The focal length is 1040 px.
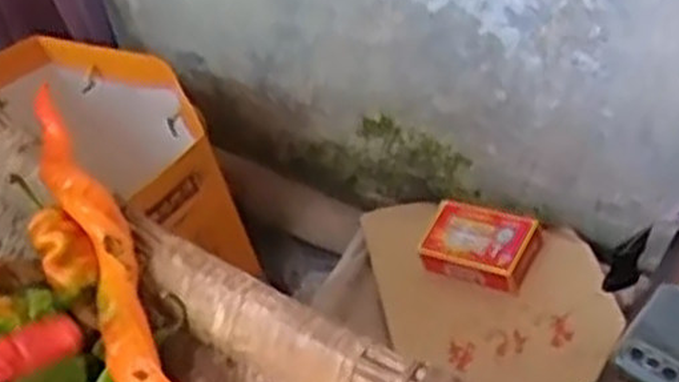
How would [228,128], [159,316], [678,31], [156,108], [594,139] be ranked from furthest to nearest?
1. [228,128]
2. [156,108]
3. [594,139]
4. [678,31]
5. [159,316]

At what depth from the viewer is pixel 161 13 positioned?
1.042 meters

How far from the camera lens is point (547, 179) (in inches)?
37.58

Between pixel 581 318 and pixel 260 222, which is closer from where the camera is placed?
pixel 581 318

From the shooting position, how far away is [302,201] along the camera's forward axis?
105.8cm

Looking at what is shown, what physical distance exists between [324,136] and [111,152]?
0.216 metres

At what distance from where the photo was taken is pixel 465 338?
0.897m

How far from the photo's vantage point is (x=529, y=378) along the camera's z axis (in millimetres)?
855

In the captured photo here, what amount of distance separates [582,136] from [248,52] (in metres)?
0.337

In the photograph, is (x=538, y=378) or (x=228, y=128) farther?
(x=228, y=128)

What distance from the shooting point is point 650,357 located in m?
0.628

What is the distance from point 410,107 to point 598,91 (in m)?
0.193

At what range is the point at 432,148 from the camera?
0.998 meters

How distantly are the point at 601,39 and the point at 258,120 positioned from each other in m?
0.395

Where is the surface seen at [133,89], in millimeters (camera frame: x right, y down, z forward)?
(-196, -97, 1011)

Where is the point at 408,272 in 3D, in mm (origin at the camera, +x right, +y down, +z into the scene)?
(62, 74, 946)

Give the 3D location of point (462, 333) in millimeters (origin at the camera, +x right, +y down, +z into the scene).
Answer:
(107, 124, 899)

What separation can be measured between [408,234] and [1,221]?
419mm

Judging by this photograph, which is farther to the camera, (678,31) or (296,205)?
(296,205)

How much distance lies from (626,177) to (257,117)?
1.264 feet

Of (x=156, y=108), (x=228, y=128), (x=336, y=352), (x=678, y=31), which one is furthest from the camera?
(x=228, y=128)

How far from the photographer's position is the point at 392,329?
3.020ft

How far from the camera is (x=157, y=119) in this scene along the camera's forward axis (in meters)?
1.014
